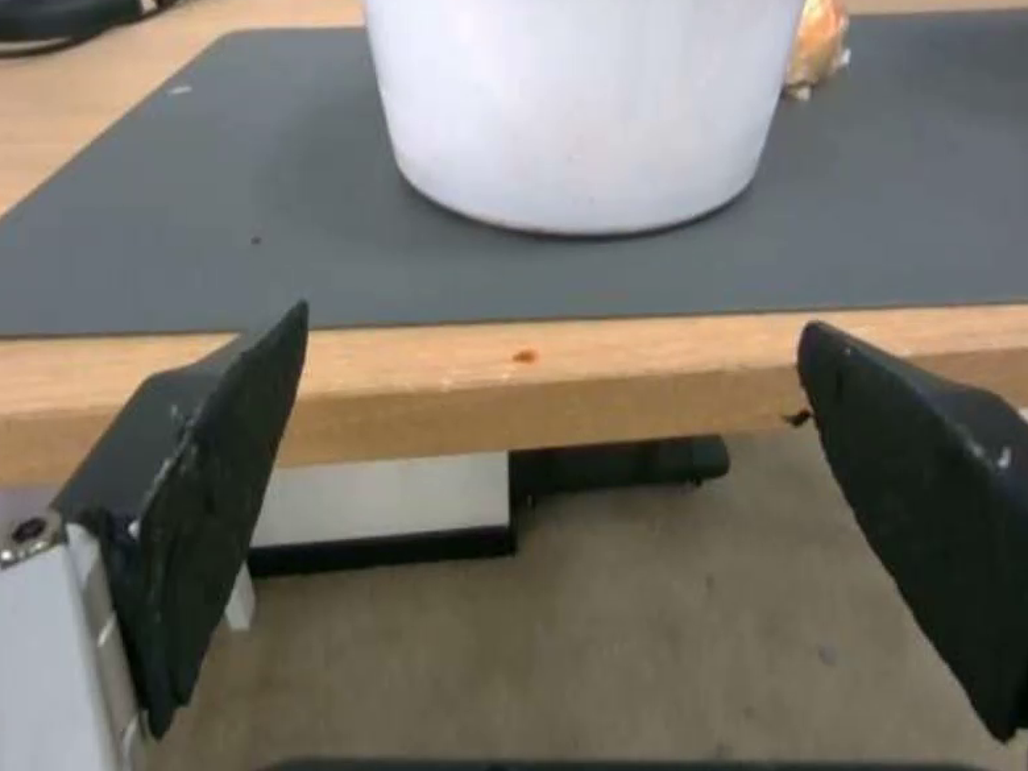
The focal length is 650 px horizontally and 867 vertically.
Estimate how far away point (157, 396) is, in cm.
9.4
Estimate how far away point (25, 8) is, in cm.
55.0
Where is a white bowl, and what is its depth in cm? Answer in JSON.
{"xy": [583, 36], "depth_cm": 22.4}
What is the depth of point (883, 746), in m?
0.90
